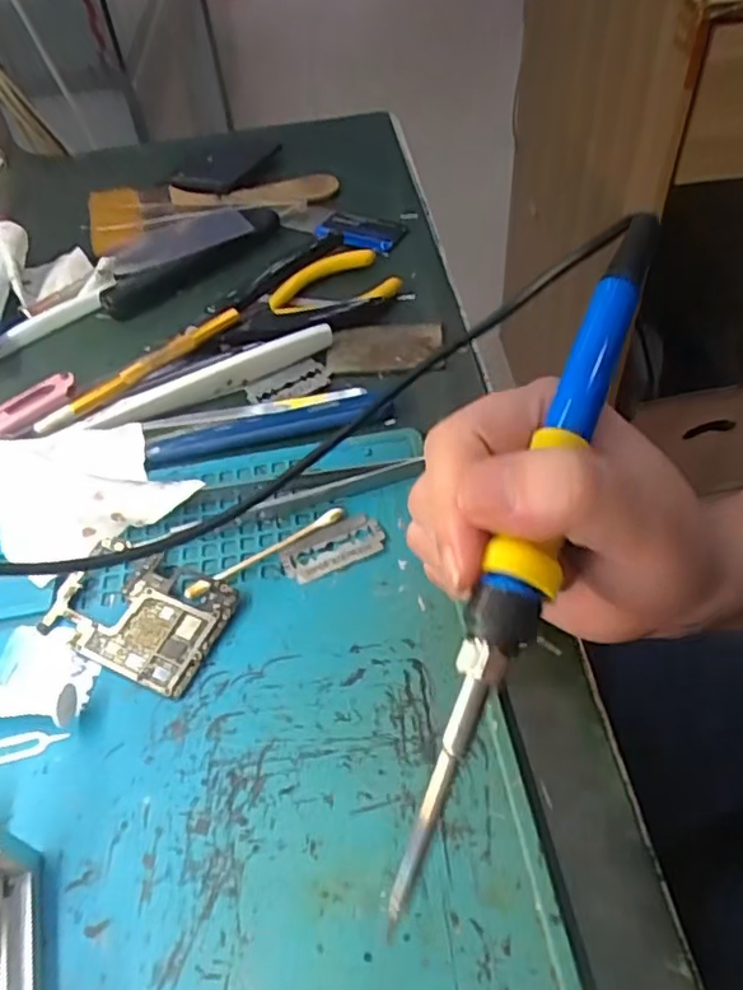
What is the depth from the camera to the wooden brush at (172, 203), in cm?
48.0
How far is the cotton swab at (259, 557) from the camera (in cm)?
28.8
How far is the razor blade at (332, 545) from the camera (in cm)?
28.9
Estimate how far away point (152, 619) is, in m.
0.27
